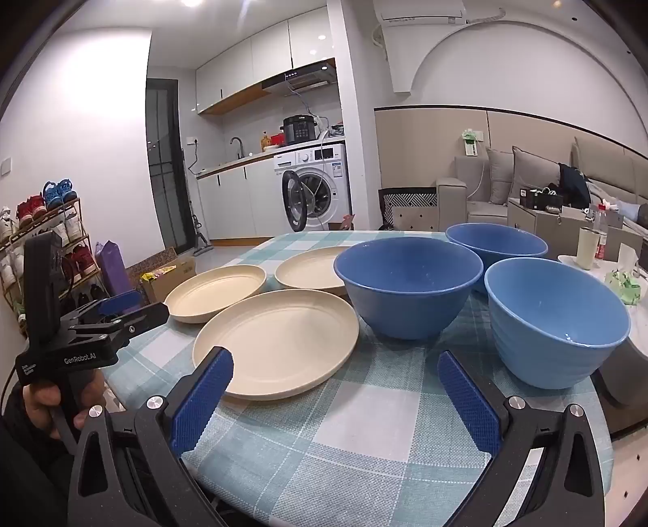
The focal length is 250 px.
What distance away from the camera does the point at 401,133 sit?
189.2cm

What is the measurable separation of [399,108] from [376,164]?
603mm

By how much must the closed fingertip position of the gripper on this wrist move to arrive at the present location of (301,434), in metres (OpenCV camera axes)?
(-0.029, 0.089, 0.044)

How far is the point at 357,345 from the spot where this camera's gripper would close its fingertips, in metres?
0.150

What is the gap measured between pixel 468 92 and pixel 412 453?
8.165 feet

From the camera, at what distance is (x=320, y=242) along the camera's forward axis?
0.669 meters

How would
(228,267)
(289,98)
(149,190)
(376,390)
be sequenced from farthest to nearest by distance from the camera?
(289,98) → (149,190) → (228,267) → (376,390)

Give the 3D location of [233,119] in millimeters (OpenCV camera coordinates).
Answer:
(-1274, -2000, 2425)

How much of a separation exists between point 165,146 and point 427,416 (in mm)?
3008

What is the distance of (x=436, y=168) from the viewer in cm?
191.3

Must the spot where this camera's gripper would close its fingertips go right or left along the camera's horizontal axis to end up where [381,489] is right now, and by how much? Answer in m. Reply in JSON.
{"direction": "right", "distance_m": 0.030}

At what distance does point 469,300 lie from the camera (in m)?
0.324

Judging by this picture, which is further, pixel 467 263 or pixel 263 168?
pixel 263 168

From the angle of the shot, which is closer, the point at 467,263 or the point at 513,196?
the point at 467,263

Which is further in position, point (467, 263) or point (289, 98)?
point (289, 98)

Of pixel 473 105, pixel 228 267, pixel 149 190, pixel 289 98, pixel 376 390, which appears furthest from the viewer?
pixel 289 98

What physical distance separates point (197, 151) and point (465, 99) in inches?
112.32

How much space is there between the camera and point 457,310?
0.220 metres

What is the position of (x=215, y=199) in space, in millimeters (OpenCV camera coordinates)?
(-1320, -889, 2402)

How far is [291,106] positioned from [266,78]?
47.5 cm

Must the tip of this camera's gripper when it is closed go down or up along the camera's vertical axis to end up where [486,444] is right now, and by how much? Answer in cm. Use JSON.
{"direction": "down", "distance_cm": 1.9}

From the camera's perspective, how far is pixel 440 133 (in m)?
1.752

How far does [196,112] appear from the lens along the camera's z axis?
82.41 inches

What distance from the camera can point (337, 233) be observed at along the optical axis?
73.6cm

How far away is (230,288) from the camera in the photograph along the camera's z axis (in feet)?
1.462

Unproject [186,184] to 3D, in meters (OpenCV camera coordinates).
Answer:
(-1.662, -1.065, 2.245)

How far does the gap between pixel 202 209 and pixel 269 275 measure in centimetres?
261.0
